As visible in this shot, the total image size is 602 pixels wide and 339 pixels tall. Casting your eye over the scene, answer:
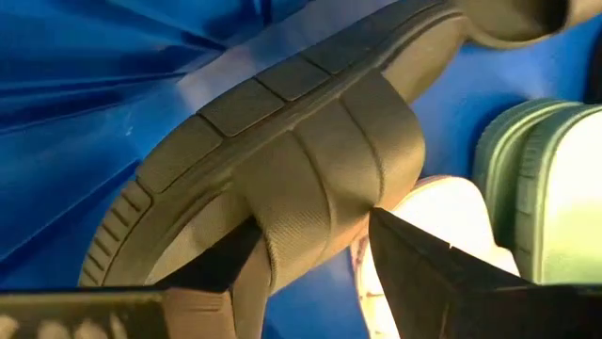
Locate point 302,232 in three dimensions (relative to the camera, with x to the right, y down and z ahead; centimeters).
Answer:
(0.1, 2.0, 9.3)

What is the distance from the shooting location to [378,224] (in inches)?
3.70

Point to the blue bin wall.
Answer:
(85, 66)

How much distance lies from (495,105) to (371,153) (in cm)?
20.2

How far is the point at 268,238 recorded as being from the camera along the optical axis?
3.54 inches

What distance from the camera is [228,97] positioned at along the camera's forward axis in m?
0.106

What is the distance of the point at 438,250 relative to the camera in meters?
0.072

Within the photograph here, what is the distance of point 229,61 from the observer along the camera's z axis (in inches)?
8.92

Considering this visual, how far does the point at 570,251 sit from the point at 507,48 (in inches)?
5.73

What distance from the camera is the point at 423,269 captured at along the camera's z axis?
0.225 ft

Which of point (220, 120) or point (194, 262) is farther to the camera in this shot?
point (220, 120)

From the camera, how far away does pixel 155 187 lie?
96 millimetres

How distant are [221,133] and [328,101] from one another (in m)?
0.036

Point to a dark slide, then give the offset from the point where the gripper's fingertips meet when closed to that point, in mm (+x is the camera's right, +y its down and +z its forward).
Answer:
(283,159), offset (-15, -21, -15)

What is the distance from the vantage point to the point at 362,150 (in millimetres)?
101

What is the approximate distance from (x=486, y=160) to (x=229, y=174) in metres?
0.220

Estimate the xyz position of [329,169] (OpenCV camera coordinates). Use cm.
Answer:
(1.0, 0.1, 9.7)

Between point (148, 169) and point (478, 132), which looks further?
point (478, 132)
